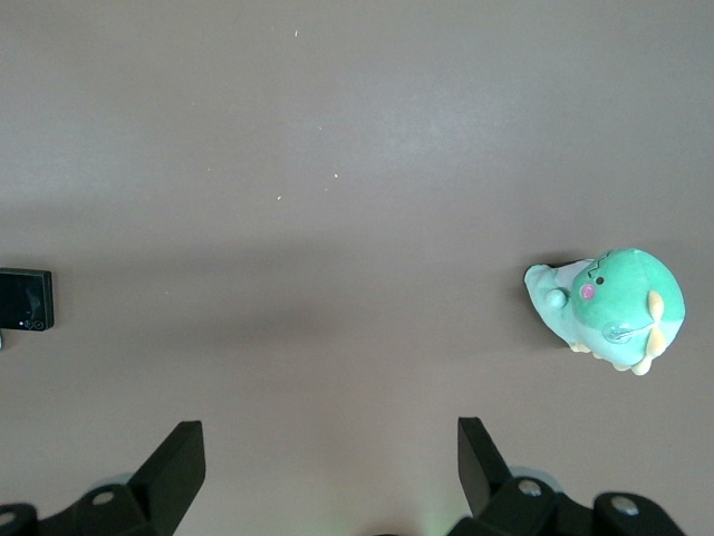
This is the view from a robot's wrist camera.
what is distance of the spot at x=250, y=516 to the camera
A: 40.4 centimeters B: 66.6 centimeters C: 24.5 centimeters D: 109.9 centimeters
B
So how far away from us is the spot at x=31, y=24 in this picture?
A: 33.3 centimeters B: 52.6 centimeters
B
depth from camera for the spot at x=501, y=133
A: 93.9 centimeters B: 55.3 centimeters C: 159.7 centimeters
B
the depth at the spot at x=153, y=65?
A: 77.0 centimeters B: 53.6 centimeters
B
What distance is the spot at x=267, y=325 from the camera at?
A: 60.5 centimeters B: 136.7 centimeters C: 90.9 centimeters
A
